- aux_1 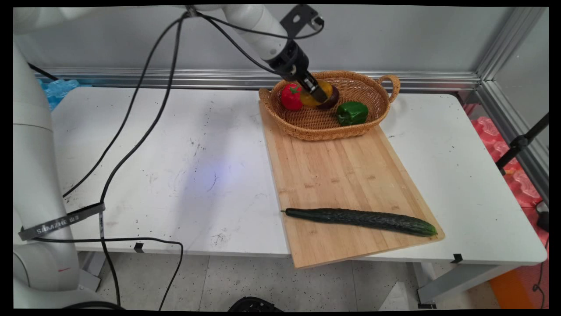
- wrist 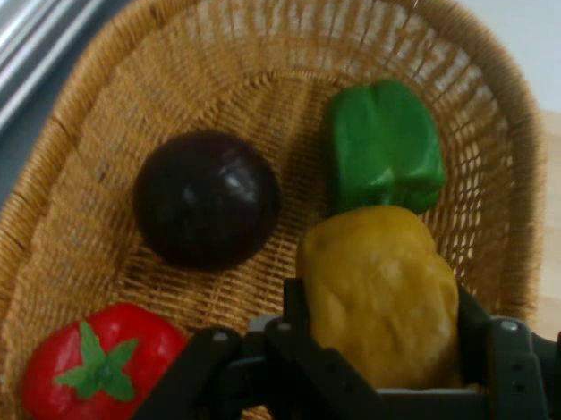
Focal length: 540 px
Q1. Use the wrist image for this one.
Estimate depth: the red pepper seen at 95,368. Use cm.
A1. Roughly 24.3 cm

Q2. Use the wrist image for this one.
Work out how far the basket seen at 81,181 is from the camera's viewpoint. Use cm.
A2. Roughly 31.3 cm

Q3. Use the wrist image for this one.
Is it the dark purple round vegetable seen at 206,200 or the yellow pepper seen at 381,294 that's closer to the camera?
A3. The yellow pepper

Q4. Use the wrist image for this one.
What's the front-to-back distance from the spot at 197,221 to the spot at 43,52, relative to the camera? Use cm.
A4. Roughly 10.5 cm

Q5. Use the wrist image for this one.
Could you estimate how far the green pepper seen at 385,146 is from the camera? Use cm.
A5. Roughly 29.6 cm

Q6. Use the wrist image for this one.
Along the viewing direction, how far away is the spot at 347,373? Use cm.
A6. Roughly 10.8 cm

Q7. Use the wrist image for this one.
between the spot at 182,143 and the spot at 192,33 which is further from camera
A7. The spot at 192,33

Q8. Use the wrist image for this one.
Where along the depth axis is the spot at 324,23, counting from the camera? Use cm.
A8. Roughly 37.7 cm

